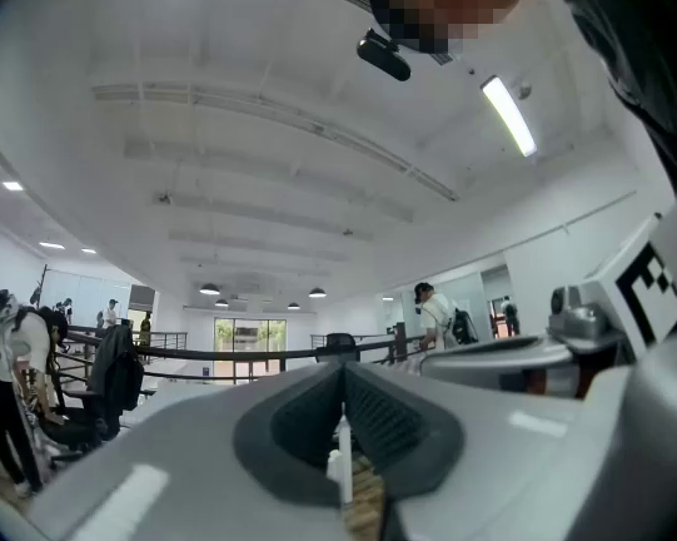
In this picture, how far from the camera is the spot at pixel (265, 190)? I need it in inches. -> approximately 119.8 inches
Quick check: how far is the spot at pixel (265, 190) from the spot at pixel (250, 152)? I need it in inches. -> approximately 31.9 inches
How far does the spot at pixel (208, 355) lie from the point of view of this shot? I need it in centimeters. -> approximately 137.6 centimeters
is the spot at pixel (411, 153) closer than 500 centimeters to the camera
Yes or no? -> yes
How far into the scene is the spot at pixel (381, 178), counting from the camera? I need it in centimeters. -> approximately 301.3 centimeters
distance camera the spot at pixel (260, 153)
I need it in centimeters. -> approximately 233.6 centimeters
